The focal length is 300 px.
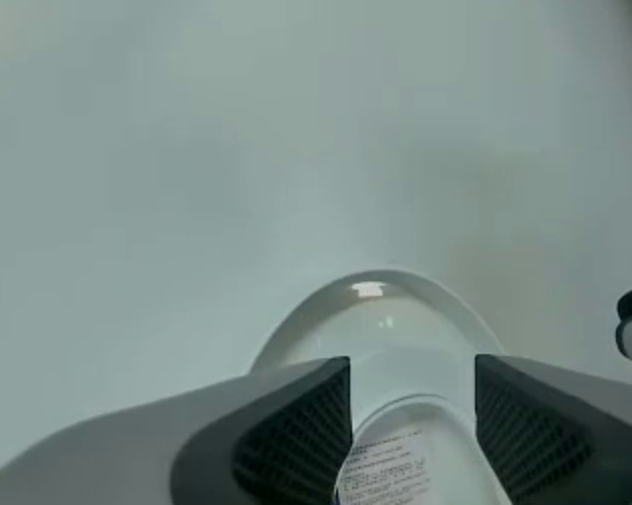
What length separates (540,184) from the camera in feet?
1.51

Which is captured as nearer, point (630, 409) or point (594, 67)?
point (630, 409)

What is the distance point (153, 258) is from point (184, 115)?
14.9 cm

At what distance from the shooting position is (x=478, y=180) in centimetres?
41.5

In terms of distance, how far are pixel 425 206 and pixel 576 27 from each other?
2.617 ft

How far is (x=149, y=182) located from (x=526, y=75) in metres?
0.65

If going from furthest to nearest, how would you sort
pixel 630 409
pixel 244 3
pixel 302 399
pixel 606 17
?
pixel 606 17 > pixel 244 3 > pixel 302 399 > pixel 630 409

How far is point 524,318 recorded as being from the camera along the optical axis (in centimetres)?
46.5

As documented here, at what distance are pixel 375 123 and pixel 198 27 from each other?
245 mm

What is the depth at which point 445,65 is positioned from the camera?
38.9cm

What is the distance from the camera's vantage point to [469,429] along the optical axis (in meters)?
0.34

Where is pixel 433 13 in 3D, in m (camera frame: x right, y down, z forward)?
(0.168, -0.390, 0.377)

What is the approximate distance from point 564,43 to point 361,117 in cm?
66.1

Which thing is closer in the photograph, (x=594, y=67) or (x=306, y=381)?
(x=306, y=381)

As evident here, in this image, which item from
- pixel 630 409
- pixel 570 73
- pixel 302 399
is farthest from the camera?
pixel 570 73

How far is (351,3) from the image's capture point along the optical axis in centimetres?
34.3

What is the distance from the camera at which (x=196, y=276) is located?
327 millimetres

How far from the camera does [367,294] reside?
0.34 meters

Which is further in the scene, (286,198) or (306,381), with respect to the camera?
(286,198)

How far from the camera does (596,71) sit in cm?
53.1

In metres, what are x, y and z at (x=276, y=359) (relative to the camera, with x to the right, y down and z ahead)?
(-0.040, 0.103, 0.303)

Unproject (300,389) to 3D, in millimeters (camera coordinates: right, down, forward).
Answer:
(-5, 38, 85)

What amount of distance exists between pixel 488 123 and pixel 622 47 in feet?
3.37
